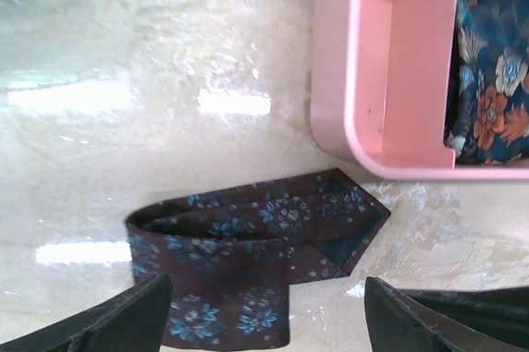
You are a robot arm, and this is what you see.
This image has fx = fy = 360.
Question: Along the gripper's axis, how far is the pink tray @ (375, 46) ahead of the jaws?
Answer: 6.6 inches

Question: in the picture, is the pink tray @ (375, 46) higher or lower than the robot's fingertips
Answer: higher

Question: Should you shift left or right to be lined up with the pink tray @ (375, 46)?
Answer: right

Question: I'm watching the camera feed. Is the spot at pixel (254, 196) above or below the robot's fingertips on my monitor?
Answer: above

